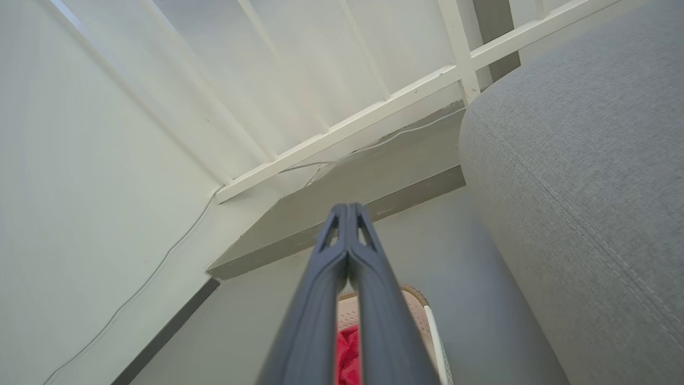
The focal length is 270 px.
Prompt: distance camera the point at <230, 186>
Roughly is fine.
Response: around 89 centimeters

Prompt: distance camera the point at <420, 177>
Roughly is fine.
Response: around 72 centimeters

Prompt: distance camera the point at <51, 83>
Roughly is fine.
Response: around 63 centimeters

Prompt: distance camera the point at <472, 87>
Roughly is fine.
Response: around 69 centimeters

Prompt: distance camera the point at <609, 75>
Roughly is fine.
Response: around 25 centimeters

